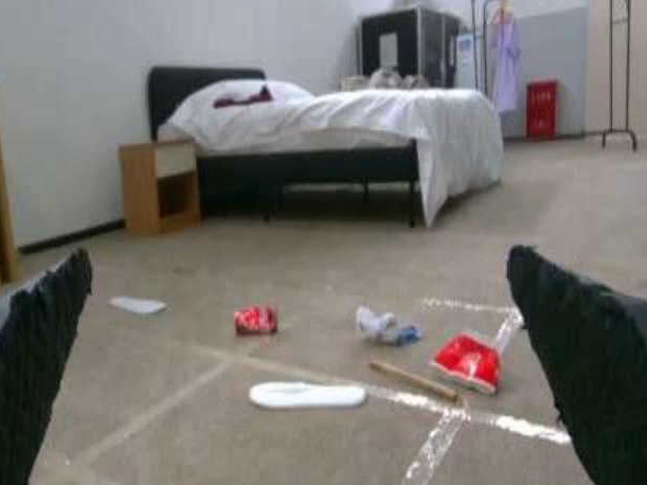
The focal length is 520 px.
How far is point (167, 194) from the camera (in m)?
3.438
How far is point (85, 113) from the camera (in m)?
3.377
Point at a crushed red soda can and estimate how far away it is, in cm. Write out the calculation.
Location: (254, 319)
Edges: (234, 320), (276, 320)
Size in the image = 276 − 234 = 42 px
Physical size ≈ 13.4 cm
Depth = focal length × physical size ÷ size in the image = 520 × 13.4 ÷ 42 = 165.9 cm
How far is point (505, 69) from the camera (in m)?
4.787
